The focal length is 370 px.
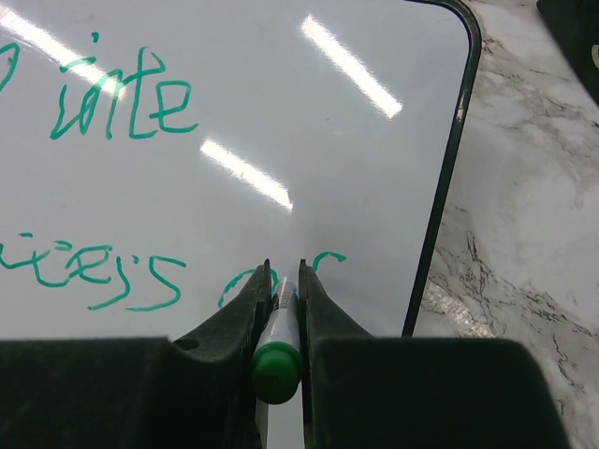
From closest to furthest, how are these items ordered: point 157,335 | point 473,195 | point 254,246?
point 254,246
point 157,335
point 473,195

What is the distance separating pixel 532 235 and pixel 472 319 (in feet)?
0.221

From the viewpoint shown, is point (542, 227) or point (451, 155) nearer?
point (451, 155)

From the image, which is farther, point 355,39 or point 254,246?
point 254,246

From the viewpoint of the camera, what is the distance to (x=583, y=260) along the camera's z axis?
227mm

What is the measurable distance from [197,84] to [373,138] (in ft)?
0.318

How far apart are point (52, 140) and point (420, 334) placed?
254mm

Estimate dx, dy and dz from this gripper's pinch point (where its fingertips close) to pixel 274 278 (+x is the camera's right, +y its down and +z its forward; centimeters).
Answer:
(-0.9, 1.0, 5.9)

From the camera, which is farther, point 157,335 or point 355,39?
point 157,335

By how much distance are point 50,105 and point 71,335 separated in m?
0.137

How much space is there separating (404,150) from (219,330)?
14.2cm

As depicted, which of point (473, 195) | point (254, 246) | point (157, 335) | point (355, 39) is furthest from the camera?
point (473, 195)

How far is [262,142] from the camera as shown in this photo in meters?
0.196

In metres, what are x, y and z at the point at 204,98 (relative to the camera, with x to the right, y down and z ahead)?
(-0.052, -0.068, 0.194)

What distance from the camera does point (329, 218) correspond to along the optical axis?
20.0 cm

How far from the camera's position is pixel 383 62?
183mm

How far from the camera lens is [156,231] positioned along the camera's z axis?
8.29 inches

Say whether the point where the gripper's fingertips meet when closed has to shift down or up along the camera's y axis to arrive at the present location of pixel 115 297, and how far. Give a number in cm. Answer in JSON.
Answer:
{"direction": "down", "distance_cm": 2.3}

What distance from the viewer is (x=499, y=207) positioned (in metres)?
0.245

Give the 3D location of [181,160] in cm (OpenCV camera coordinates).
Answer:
(-6.7, -3.6, 20.2)

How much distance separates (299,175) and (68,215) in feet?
0.451

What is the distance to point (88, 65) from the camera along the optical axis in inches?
7.70

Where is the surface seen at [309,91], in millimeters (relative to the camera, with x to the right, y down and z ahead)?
(4, -70, 189)

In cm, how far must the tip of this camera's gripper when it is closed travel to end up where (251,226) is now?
6.3

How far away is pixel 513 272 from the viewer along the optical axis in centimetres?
23.6

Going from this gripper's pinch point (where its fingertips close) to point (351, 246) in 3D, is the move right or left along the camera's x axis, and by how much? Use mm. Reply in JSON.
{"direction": "right", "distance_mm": 33}

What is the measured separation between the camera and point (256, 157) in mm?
198
